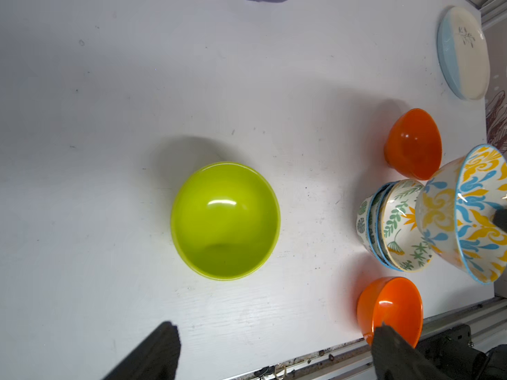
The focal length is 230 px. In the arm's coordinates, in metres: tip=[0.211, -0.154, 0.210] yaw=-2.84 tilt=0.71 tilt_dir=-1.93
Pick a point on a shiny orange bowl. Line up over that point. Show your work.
Shiny orange bowl: pixel (391, 300)
Spot straight below the gripper: (208, 269)
Offset right in the picture ≈ 0.289 m
Offset up in the picture ≈ -0.076 m
Picture right, in the arm's axes = (cos(yaw), sin(yaw)) = (cos(-2.84), sin(-2.84)) = (-0.955, -0.297)
Picture up, in the arm's axes = (-sin(yaw), cos(yaw)) = (0.297, -0.955)
Move = offset right × picture right + offset up × picture up = 0.289 × (-0.955, -0.297) + (-0.076) × (0.297, -0.955) = (-0.299, -0.013) m
New position = tip + move = (0.211, -0.154) + (-0.299, -0.013) = (-0.088, -0.167) m
Distance to move = √((-0.299)² + (-0.013)²) = 0.299 m
Already lined up (within 0.02 m)? 0.299 ≥ 0.02, so no
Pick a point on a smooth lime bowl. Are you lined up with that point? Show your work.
Smooth lime bowl: pixel (225, 210)
Spot straight below the gripper: (208, 269)
Offset right in the picture ≈ 0.027 m
Offset up in the picture ≈ 0.056 m
Picture right, in the arm's axes = (cos(yaw), sin(yaw)) = (cos(-2.84), sin(-2.84)) = (-0.955, -0.297)
Picture up, in the arm's axes = (-sin(yaw), cos(yaw)) = (0.297, -0.955)
Move = offset right × picture right + offset up × picture up = 0.027 × (-0.955, -0.297) + 0.056 × (0.297, -0.955) = (-0.009, -0.061) m
New position = tip + move = (0.211, -0.154) + (-0.009, -0.061) = (0.202, -0.215) m
Distance to move = √((-0.009)² + (-0.061)²) = 0.062 m
Lined up (within 0.02 m)? 0.062 ≥ 0.02, so no
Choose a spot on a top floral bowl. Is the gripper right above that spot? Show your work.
Top floral bowl: pixel (469, 188)
Spot straight below the gripper: (208, 269)
Offset right in the picture ≈ 0.256 m
Offset up in the picture ≈ 0.074 m
Picture right, in the arm's axes = (cos(yaw), sin(yaw)) = (cos(-2.84), sin(-2.84)) = (-0.955, -0.297)
Picture up, in the arm's axes = (-sin(yaw), cos(yaw)) = (0.297, -0.955)
Move = offset right × picture right + offset up × picture up = 0.256 × (-0.955, -0.297) + 0.074 × (0.297, -0.955) = (-0.223, -0.147) m
New position = tip + move = (0.211, -0.154) + (-0.223, -0.147) = (-0.012, -0.301) m
Distance to move = √((-0.223)² + (-0.147)²) = 0.267 m
Lined up (within 0.02 m)? 0.267 ≥ 0.02, so no
